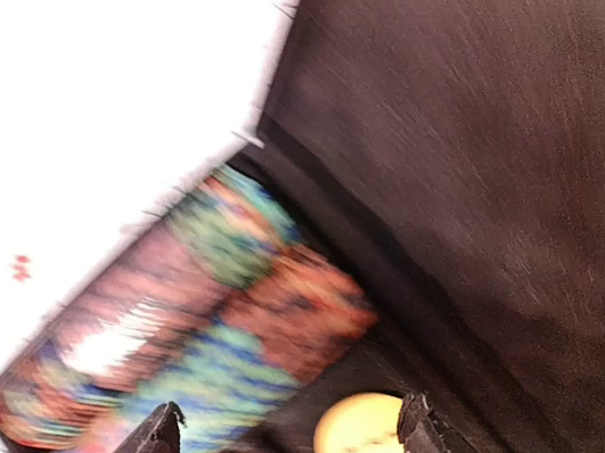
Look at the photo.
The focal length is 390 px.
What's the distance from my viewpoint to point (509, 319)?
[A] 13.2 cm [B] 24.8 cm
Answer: [A]
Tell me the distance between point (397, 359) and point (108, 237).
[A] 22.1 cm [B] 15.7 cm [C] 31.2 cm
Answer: [B]
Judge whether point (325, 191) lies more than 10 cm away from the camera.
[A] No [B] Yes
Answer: [B]
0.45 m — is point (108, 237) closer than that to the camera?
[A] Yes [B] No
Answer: [A]
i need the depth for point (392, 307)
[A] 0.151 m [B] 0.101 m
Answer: [A]
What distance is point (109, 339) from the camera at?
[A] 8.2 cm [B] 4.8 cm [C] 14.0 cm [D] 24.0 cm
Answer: [C]
